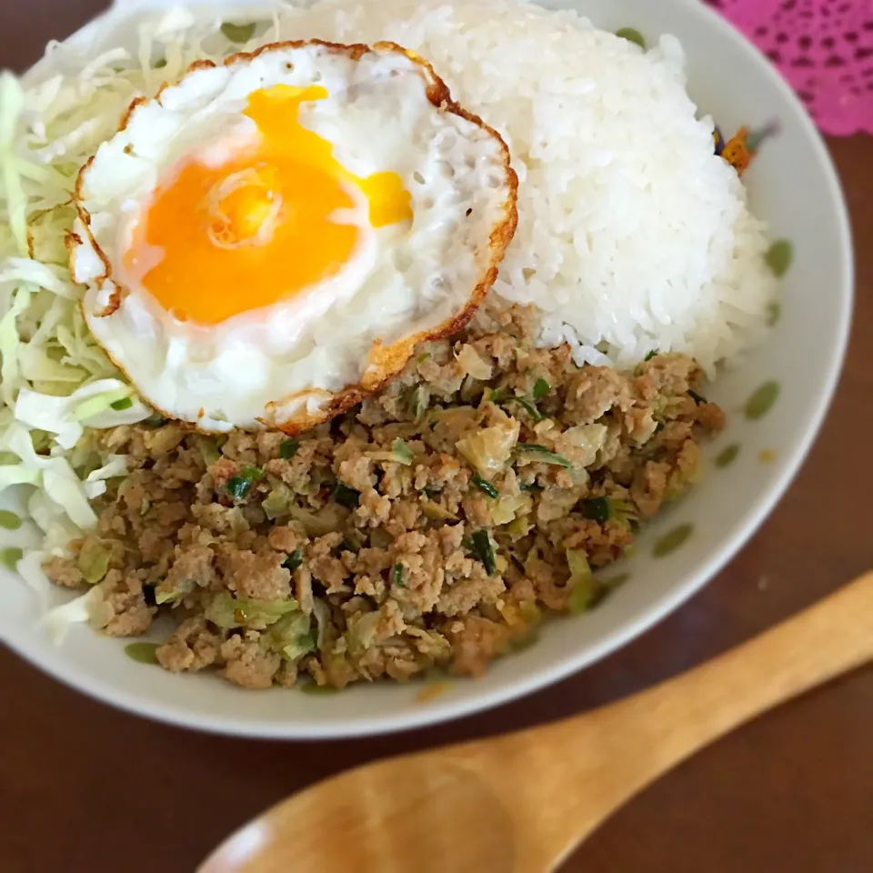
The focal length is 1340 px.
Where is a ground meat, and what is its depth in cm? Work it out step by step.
Location: (395, 513)
Opposite edges: (54, 581), (722, 417)
Apparent size = √((722 - 54)² + (581 - 417)²) = 688 px
True size ≈ 15.1 cm
Distance from the camera = focal length · true size / apparent size = 1340 · 15.1 / 688 = 29.4 cm
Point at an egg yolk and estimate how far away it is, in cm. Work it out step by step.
Location: (258, 218)
Opposite edges: (146, 286), (389, 172)
Apparent size = √((389 - 146)² + (286 - 172)²) = 268 px
True size ≈ 6.3 cm
Distance from the camera = focal length · true size / apparent size = 1340 · 6.3 / 268 = 31.5 cm
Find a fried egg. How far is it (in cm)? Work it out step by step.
Location: (286, 230)
Opposite edges: (86, 321), (497, 135)
Apparent size = √((497 - 86)² + (321 - 135)²) = 451 px
True size ≈ 10.6 cm
Distance from the camera = focal length · true size / apparent size = 1340 · 10.6 / 451 = 31.5 cm
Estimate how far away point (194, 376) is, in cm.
30.8
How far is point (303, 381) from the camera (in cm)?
30.6
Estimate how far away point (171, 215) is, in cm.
31.6
